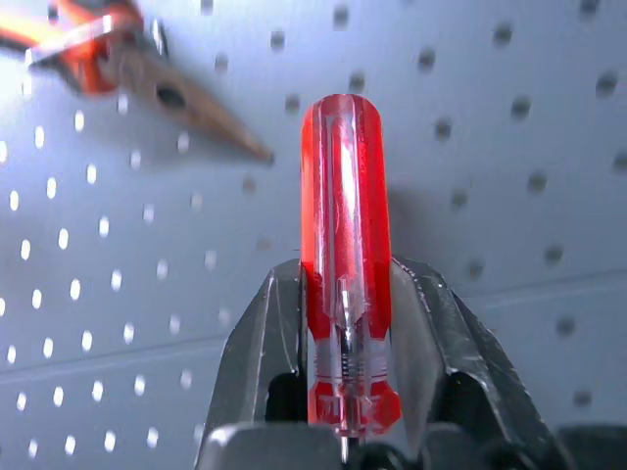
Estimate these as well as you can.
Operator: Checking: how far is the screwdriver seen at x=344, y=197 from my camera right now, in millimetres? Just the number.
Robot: 96
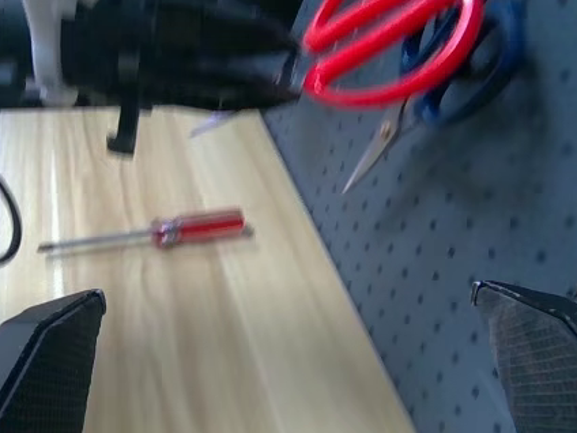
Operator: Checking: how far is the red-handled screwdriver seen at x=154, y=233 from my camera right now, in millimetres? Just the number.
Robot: 461
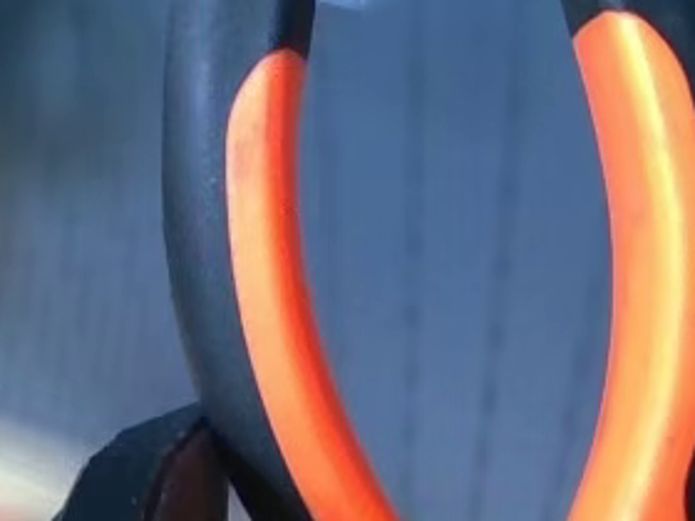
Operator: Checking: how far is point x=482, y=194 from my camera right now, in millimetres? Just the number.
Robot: 250
